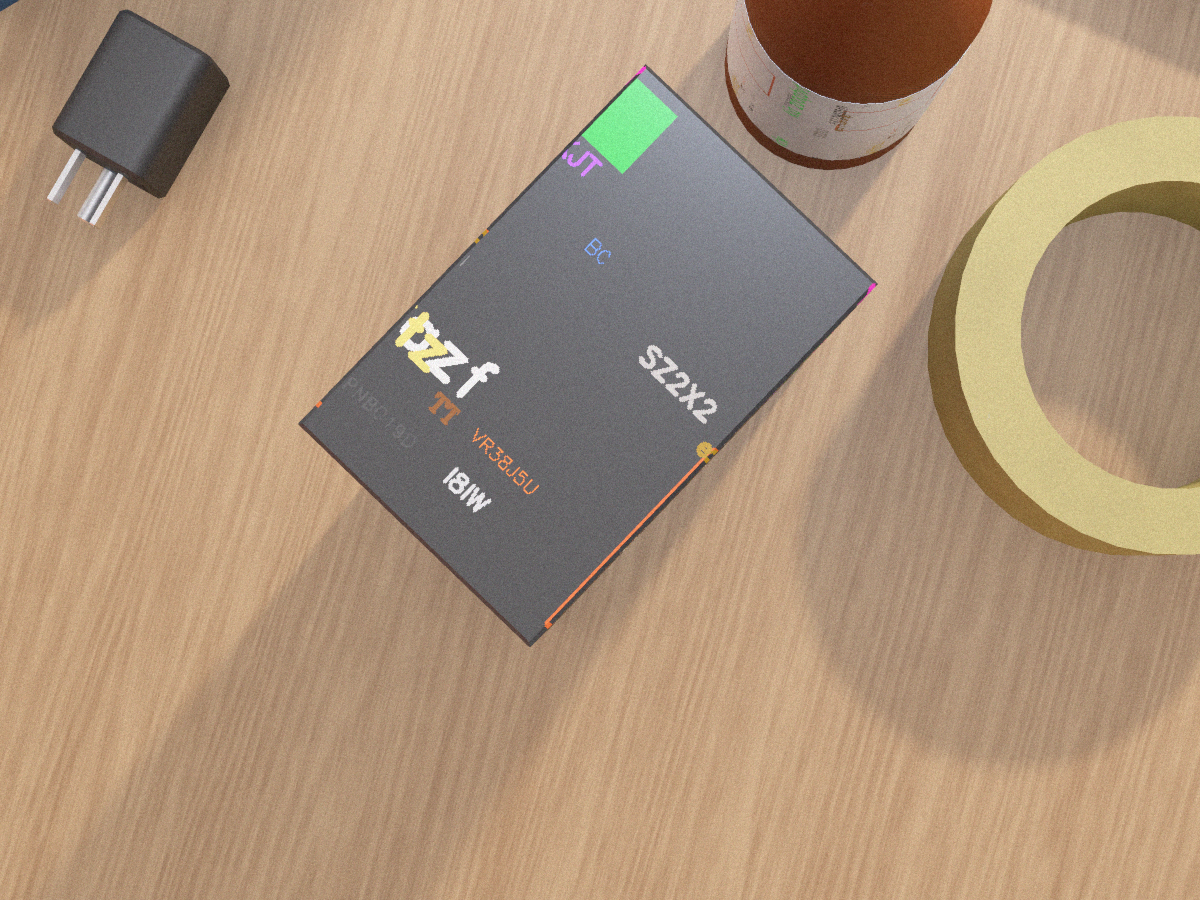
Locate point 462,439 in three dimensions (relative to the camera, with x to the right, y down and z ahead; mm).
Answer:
(-27, -2, 432)

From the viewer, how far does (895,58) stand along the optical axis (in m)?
0.488

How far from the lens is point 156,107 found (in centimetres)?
56.4

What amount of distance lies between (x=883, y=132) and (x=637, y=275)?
0.464ft

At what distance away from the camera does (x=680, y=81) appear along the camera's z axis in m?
0.598

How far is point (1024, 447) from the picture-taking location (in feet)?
1.785

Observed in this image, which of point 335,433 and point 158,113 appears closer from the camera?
point 335,433

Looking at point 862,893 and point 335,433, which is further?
point 862,893

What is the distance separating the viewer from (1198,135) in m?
0.548

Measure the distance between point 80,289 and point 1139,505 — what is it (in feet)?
0.924

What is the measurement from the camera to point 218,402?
1.949 ft

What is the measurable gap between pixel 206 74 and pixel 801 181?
15.9cm

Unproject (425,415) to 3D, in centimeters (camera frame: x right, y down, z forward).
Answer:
(-3.4, -0.7, 43.2)

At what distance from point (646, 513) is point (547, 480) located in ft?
0.066

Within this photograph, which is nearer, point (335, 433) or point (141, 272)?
point (335, 433)

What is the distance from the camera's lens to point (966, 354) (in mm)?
545

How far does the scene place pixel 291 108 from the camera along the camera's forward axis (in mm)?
598
